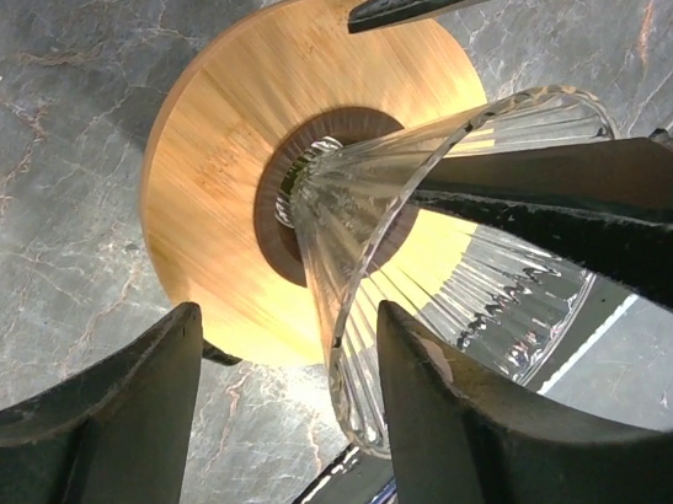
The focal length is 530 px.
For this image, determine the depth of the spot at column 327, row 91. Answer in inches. 5.8 inches
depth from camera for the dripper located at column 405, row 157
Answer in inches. 4.6 inches
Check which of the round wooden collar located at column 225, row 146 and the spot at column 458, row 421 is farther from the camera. The round wooden collar located at column 225, row 146
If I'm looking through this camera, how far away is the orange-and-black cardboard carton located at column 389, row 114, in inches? Not in frame
